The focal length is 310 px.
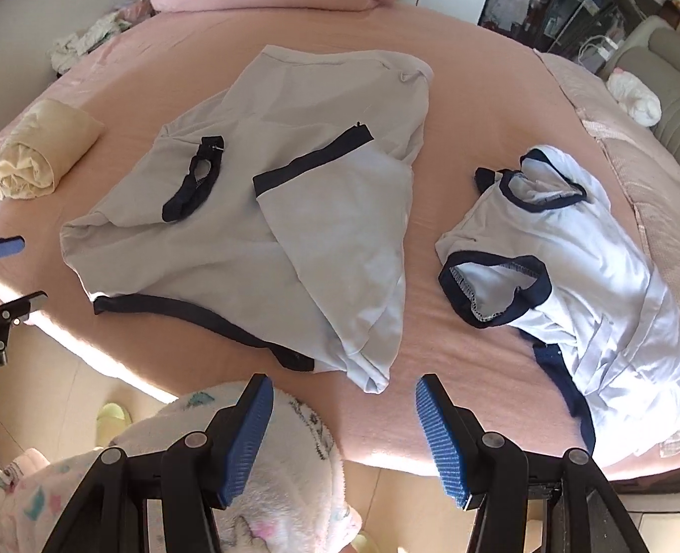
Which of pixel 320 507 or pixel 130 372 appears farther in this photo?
pixel 130 372

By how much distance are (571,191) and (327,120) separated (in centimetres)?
25.1

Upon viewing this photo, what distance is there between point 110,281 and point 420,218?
10.51 inches

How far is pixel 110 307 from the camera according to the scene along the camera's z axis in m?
0.188

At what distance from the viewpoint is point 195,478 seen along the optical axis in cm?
5.6

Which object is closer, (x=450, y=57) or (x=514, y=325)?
(x=514, y=325)

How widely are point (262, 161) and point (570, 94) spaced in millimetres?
930

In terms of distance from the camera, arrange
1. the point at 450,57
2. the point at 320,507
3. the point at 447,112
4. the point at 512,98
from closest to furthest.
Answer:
the point at 320,507
the point at 447,112
the point at 512,98
the point at 450,57

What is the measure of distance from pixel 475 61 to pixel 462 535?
1109mm

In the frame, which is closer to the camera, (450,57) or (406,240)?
(406,240)

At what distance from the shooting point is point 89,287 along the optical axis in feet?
0.593

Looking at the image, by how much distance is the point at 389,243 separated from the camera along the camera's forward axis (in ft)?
0.683

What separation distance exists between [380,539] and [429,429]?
611mm

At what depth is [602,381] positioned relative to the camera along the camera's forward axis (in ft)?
0.557

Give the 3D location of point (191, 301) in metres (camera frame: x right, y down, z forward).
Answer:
(-0.107, 0.017, 0.202)

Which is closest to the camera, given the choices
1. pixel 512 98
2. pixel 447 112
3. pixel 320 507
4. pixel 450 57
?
pixel 320 507

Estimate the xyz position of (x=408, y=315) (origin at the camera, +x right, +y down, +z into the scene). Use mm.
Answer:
(50, 28, 219)

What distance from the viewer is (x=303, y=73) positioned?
37.8cm

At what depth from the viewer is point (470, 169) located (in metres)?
0.318

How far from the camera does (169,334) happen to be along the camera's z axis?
0.196 meters

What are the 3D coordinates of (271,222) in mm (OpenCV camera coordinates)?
(-51, -40, 221)

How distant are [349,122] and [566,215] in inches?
9.14

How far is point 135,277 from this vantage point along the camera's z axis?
0.639 feet
